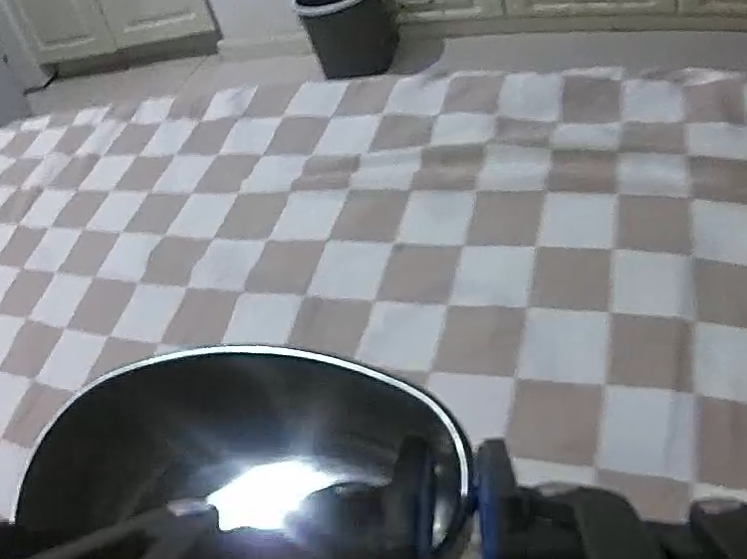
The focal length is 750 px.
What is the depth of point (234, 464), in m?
0.189
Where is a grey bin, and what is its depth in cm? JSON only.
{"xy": [347, 22], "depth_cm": 188.8}
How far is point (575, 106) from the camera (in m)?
0.445
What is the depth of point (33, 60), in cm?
249.3
